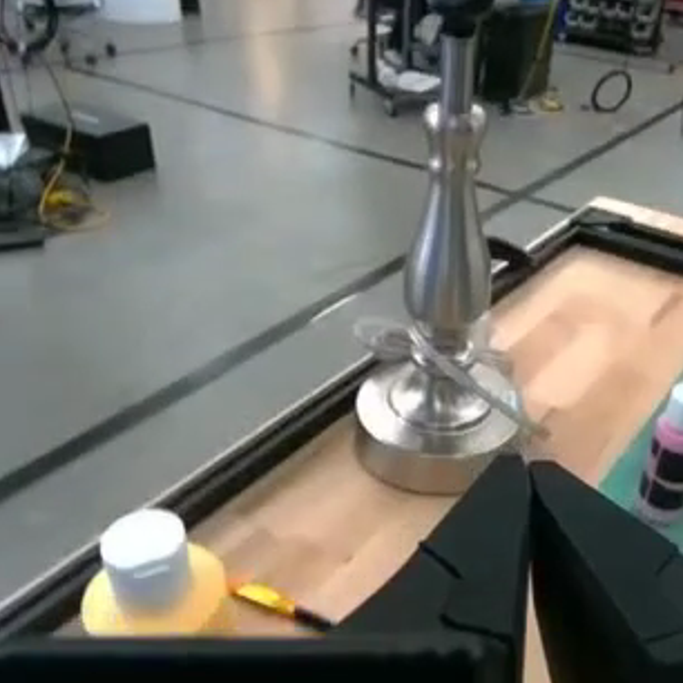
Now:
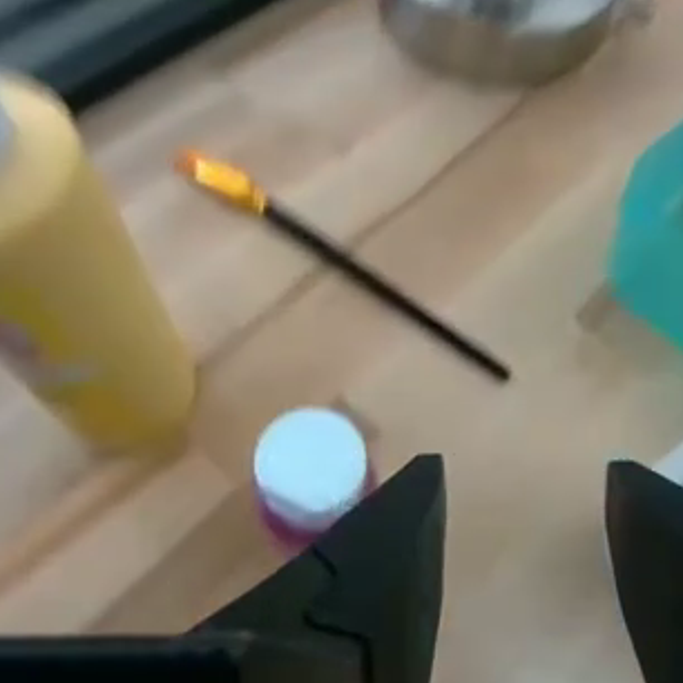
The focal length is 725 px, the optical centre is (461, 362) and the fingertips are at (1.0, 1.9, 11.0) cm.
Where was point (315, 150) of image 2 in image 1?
[326, 563]
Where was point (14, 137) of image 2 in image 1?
[191, 577]
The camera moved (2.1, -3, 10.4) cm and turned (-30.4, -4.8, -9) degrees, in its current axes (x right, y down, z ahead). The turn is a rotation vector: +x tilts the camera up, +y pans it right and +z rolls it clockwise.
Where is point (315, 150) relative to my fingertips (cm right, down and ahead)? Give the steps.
In image 1: (326, 563)
Lens distortion: small
Corrected for the turn = (326, 563) rotated by (30.4, 4.8, 9) degrees = (390, 151)
Shift in x = 390 - 315 = 75 px
Pixels from centre = 390 - 461 = -71 px
Depth = (focal length * move right - pixels from centre * move ahead) / shift = (725 * 2.1 - (-71) * 10.4) / 75 = (1522.5 - (-738.4)) / 75 = 2260.9 / 75 = 30.1 cm
Right of the camera = (x - centre x) * depth / focal length = (315 - 461) * 30.1 / 725 = -6.1 cm
Down from the camera = (y - centre y) * depth / focal length = (150 - 362) * 30.1 / 725 = -8.8 cm
Offset = (right, down, depth) - fingertips = (-6.1, -8.8, 30.1) - (1.0, 1.9, 11.0) = (-7.1, -10.7, 19.1) cm
Would the fingertips close on that exact spot? no
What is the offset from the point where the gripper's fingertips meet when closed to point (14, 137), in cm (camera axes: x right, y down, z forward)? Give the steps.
In image 1: (191, 577)
Lens distortion: small
Corrected for the turn = (191, 577) rotated by (30.4, 4.8, 9) degrees = (260, 144)
Shift in x = 260 - 14 = 246 px
Pixels from centre = 260 - 461 = -201 px
Depth = (focal length * move right - pixels from centre * move ahead) / shift = (725 * 2.1 - (-201) * 10.4) / 246 = (1522.5 - (-2090.4)) / 246 = 3612.9 / 246 = 14.7 cm
Right of the camera = (x - centre x) * depth / focal length = (14 - 461) * 14.7 / 725 = -9.1 cm
Down from the camera = (y - centre y) * depth / focal length = (137 - 362) * 14.7 / 725 = -4.6 cm
Offset = (right, down, depth) - fingertips = (-9.1, -4.6, 14.7) - (1.0, 1.9, 11.0) = (-10.1, -6.5, 3.7) cm
Would the fingertips close on that exact spot? no
